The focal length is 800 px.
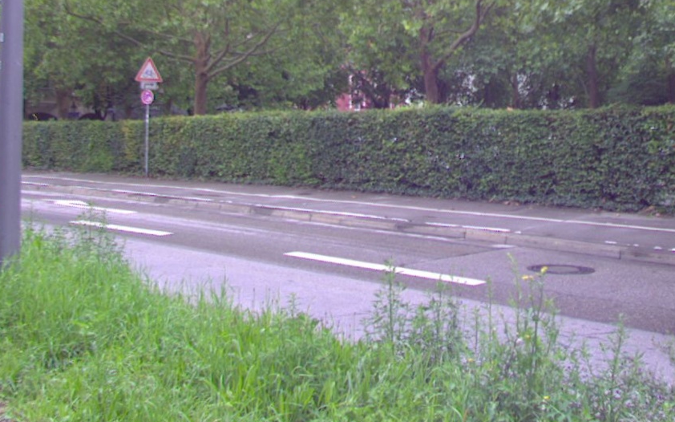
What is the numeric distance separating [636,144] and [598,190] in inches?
48.1

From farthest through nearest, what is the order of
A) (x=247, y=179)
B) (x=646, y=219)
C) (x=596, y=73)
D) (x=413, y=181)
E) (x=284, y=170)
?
(x=596, y=73) → (x=247, y=179) → (x=284, y=170) → (x=413, y=181) → (x=646, y=219)

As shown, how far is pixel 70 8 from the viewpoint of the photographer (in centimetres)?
2702

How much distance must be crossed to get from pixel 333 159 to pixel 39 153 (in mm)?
16822

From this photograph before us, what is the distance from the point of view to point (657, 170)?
1318 centimetres

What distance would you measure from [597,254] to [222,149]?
47.0 feet

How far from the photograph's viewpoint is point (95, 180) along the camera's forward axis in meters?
27.1

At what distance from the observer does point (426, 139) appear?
17.1 meters

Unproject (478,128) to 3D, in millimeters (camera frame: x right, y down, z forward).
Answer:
(2922, -1624, 16269)

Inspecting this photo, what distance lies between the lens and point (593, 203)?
560 inches

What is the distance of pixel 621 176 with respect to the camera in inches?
542

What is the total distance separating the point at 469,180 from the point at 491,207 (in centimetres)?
112

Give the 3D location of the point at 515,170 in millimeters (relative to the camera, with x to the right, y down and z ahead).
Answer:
(3529, -748, 15490)

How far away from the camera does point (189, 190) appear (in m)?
21.5

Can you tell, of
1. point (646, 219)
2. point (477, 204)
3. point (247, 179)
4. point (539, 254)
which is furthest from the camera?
point (247, 179)

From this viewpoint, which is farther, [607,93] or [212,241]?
[607,93]

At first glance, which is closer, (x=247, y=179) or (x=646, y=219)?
(x=646, y=219)

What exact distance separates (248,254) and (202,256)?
22.1 inches

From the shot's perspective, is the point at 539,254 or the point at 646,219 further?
the point at 646,219

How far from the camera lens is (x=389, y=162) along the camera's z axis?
59.3 feet

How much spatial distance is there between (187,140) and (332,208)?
9.37 meters

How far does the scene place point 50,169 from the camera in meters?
31.8

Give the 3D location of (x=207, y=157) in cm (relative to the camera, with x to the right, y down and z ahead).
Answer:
(-366, -151, 2353)
